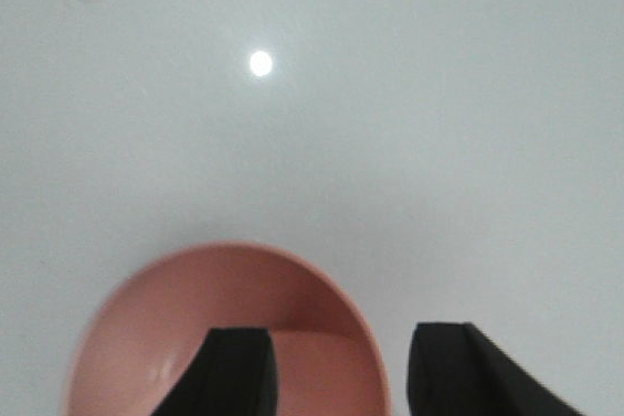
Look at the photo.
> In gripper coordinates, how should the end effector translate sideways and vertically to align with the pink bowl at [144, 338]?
Left 3.5 inches; down 2.7 inches.
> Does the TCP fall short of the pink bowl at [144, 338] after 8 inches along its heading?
Nope.
